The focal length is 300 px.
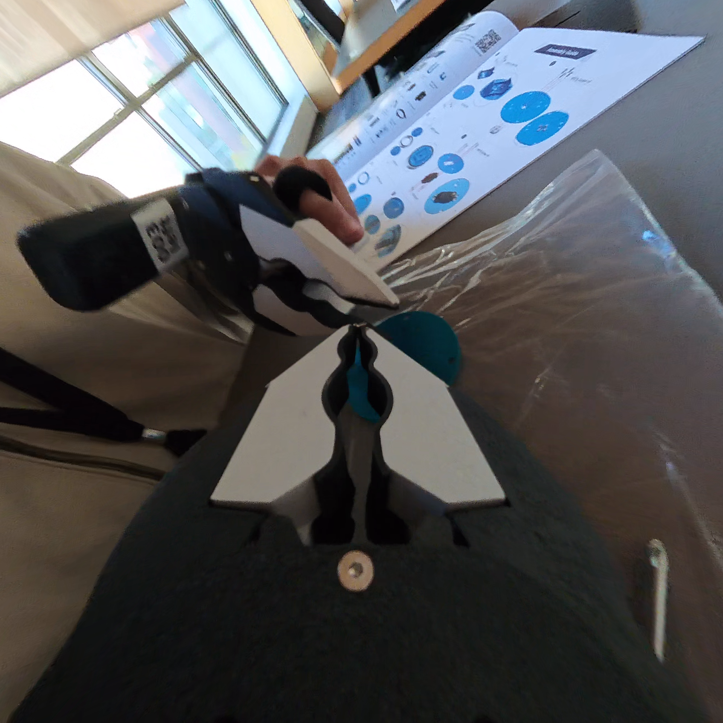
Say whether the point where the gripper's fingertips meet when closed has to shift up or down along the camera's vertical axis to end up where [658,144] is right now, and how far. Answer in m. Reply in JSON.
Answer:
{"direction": "up", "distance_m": 0.106}

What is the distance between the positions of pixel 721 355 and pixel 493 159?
215 millimetres

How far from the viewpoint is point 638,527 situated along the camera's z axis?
103 mm

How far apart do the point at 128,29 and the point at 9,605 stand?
10.602 feet

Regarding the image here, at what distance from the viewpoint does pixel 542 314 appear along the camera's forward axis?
160 mm

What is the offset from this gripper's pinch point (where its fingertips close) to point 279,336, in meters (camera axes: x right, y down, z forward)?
(-0.082, -0.010, 0.158)

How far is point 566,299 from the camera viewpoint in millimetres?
157

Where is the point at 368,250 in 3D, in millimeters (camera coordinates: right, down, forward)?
(7, -106, 289)

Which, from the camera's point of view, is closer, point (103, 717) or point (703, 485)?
point (103, 717)

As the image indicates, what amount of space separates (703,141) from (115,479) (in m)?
0.403

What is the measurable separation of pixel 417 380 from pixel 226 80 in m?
4.459

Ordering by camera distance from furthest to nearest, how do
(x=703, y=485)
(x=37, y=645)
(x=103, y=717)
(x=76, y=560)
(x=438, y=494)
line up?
1. (x=76, y=560)
2. (x=37, y=645)
3. (x=703, y=485)
4. (x=438, y=494)
5. (x=103, y=717)

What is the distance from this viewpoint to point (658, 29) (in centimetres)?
21.5

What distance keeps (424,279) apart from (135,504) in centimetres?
25.7

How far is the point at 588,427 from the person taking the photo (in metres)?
0.125

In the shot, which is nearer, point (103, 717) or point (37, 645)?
point (103, 717)

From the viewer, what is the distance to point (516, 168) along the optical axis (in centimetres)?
22.9

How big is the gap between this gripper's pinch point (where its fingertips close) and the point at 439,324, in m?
0.063

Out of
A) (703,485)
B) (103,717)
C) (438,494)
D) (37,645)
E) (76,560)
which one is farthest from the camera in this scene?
(76,560)

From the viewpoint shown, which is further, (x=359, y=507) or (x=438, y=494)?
(x=359, y=507)

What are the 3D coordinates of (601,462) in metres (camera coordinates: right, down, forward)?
(0.092, 0.039, 0.117)

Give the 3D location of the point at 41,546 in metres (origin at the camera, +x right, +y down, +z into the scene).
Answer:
(-0.175, 0.101, 0.167)

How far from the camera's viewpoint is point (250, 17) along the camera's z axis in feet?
11.320

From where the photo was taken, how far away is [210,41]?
10.064 ft

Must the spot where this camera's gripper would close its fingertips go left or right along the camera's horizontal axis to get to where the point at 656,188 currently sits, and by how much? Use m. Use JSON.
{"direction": "right", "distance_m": 0.155}

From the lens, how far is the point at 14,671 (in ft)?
0.468

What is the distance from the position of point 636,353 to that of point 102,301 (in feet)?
0.857
